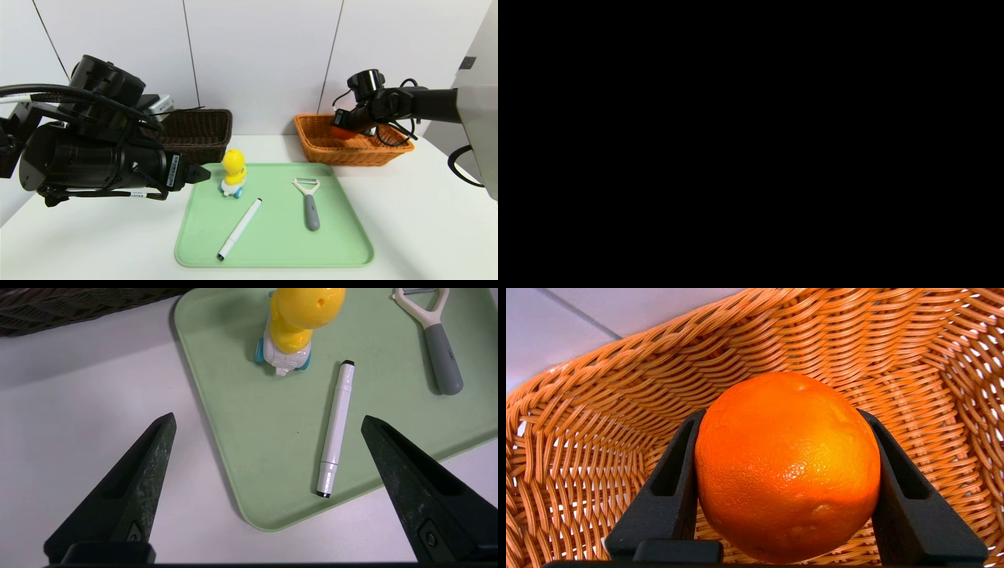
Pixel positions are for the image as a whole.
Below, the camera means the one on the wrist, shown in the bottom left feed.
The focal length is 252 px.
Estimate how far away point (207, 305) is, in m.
0.280
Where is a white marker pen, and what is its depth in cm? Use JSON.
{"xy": [337, 428], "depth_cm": 26.9}
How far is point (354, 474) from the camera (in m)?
0.281
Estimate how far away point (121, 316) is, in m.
0.271
